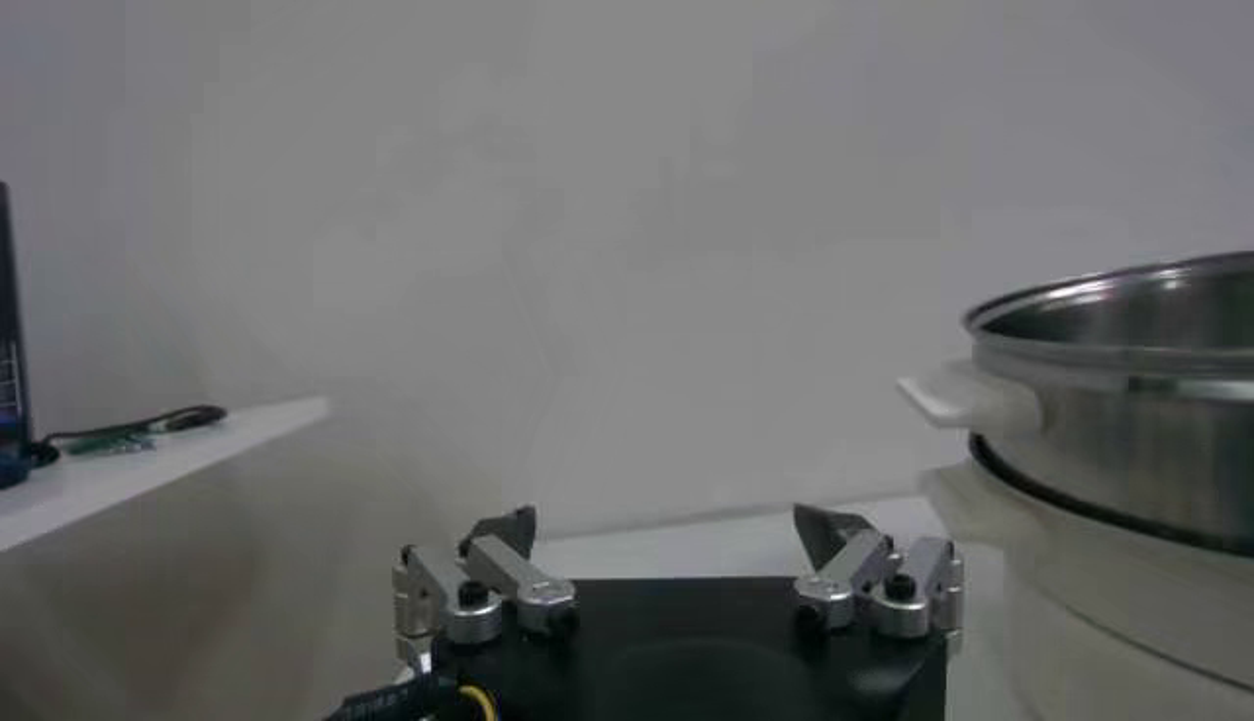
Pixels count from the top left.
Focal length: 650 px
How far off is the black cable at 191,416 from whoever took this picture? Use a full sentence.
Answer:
Seen from the camera, the black cable at 191,416 lies at a depth of 22.3 inches.
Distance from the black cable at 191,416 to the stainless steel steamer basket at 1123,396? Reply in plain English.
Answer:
Straight-line distance, the stainless steel steamer basket at 1123,396 to the black cable at 191,416: 25.9 inches.
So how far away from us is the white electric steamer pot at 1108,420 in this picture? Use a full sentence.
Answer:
The white electric steamer pot at 1108,420 lies at roughly 9.6 inches from the camera.
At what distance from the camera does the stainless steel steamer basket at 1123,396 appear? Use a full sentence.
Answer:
Relative to the camera, the stainless steel steamer basket at 1123,396 sits at a depth of 9.3 inches.
